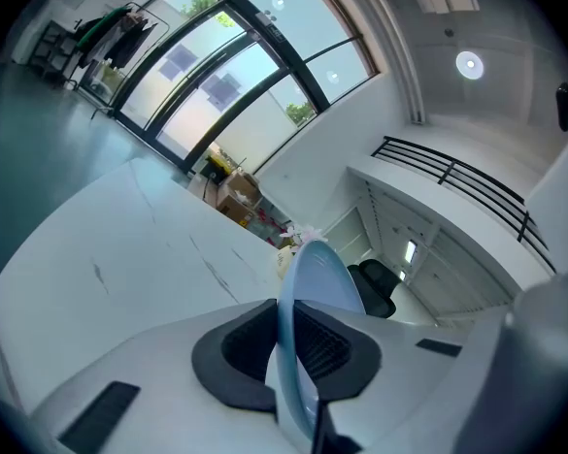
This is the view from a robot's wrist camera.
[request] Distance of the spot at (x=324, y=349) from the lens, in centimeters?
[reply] 7.3 cm.
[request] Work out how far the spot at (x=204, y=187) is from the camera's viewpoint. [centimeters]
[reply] 169.3 cm.
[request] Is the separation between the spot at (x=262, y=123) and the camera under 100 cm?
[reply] Nope.
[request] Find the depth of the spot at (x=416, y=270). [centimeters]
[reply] 348.4 cm.
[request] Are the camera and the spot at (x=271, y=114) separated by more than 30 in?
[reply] Yep.
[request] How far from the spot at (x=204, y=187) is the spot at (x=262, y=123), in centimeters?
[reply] 147.6 cm.
